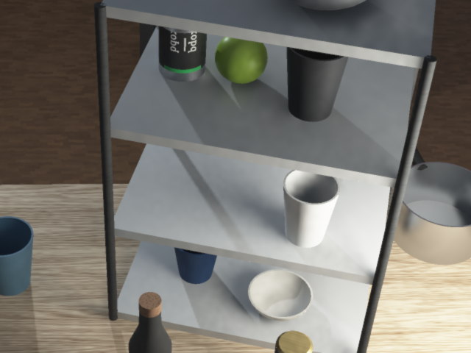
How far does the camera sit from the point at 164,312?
1511 millimetres

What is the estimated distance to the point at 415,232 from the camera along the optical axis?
1.622 metres

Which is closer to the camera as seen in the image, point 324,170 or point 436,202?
point 324,170

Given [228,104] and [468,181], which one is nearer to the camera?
[228,104]

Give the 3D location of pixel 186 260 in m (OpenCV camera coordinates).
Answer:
(-0.079, 0.135, 1.515)

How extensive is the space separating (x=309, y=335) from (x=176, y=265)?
25.9 cm

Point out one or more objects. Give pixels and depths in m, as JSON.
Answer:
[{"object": "cup", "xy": [305, 215], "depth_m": 1.321}]

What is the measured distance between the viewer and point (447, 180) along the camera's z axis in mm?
1731

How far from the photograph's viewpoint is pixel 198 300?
1534 millimetres

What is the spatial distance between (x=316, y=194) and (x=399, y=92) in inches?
7.48

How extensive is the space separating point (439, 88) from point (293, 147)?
7.137ft

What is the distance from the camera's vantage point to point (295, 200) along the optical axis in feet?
4.290

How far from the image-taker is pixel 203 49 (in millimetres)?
1331

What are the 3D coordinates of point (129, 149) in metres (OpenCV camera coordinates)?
(-0.335, -0.084, 2.964)

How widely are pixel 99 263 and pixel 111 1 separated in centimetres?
59.1

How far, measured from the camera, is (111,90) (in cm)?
319.2

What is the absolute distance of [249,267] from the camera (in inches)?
62.83
